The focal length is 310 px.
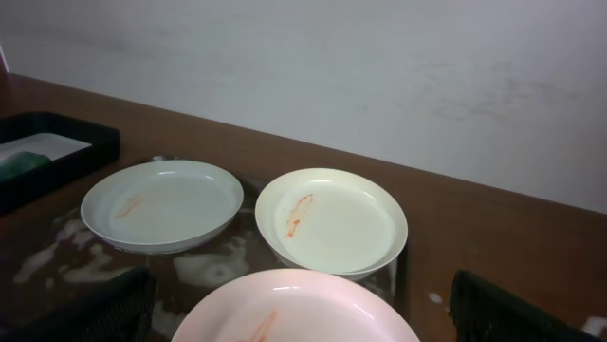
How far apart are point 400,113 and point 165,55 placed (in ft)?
1.691

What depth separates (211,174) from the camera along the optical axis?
464 mm

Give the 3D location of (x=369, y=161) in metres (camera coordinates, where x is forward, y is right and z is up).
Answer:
(0.611, 0.136, 0.016)

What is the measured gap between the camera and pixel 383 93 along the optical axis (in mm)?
568

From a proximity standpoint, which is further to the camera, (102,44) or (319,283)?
(102,44)

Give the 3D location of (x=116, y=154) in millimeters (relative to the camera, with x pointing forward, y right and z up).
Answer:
(489, -295, 25)

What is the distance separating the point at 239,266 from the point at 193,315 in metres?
0.086

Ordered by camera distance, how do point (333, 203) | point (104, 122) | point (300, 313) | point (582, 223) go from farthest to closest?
point (104, 122) → point (582, 223) → point (333, 203) → point (300, 313)

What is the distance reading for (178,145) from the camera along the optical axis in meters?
0.569

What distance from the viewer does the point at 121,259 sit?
0.316 m

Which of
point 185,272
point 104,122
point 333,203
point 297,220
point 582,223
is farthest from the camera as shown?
point 104,122

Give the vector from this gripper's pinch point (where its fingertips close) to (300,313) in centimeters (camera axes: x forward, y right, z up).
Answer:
(18.6, 0.0, -9.6)

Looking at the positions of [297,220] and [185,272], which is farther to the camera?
[297,220]

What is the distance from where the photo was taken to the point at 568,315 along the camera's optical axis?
325mm

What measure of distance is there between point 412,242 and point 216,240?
0.247 meters

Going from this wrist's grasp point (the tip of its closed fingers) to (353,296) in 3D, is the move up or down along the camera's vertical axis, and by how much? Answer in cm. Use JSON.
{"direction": "down", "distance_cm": 8.3}

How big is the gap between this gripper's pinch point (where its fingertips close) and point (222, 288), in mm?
204

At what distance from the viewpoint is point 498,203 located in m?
0.524

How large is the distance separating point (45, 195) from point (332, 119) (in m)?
0.474

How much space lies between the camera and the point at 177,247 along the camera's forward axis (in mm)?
333

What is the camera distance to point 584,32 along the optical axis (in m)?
0.446

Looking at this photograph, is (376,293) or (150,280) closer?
(150,280)

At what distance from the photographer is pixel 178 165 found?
468 millimetres

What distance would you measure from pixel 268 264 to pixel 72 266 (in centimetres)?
19.4

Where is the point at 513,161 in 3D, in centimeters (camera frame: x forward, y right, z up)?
(55.0, 38.4, 1.4)

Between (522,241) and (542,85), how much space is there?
0.832 ft

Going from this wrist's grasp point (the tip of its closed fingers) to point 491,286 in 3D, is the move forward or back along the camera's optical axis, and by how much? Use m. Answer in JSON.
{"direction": "back", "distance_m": 0.017}
